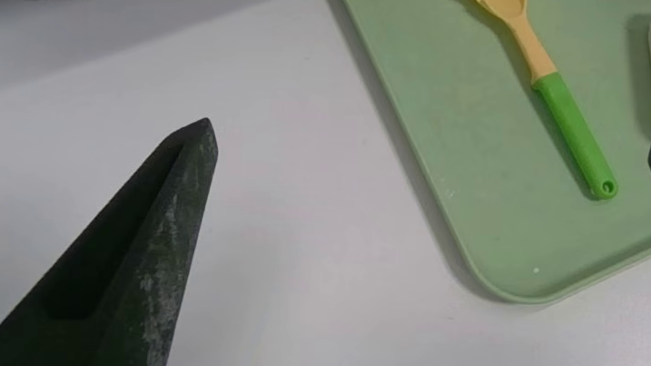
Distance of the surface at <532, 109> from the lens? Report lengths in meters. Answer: 0.323 meters
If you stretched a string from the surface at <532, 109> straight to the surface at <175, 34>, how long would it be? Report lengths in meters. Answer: 0.211 meters
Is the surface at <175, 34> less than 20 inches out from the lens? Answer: yes
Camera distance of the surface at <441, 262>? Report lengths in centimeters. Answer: 30.4 centimeters
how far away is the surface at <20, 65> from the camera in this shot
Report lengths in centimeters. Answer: 34.5 centimeters
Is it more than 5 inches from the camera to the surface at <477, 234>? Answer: yes
